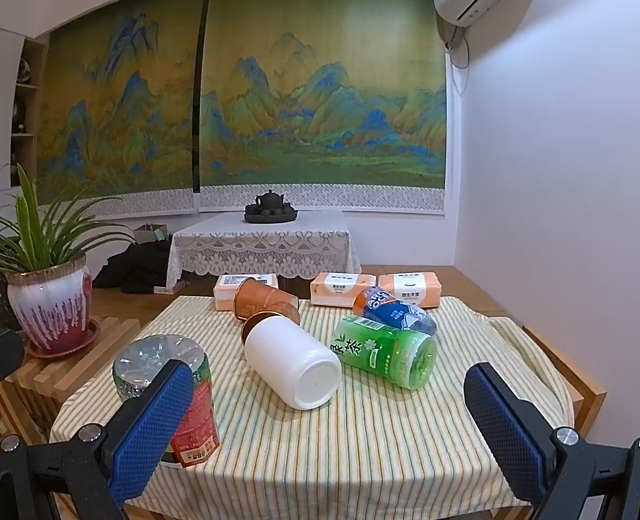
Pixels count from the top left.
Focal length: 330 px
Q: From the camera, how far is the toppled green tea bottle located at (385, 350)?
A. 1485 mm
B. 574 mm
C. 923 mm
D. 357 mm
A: D. 357 mm
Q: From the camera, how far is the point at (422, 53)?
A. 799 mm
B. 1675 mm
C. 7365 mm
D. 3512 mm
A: B. 1675 mm
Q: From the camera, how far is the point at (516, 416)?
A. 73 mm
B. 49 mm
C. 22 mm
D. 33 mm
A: A. 73 mm
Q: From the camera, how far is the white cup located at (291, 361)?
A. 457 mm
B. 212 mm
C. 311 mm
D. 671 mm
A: C. 311 mm
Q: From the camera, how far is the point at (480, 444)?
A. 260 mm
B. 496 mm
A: A. 260 mm
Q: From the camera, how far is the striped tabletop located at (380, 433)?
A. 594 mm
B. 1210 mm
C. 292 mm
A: C. 292 mm
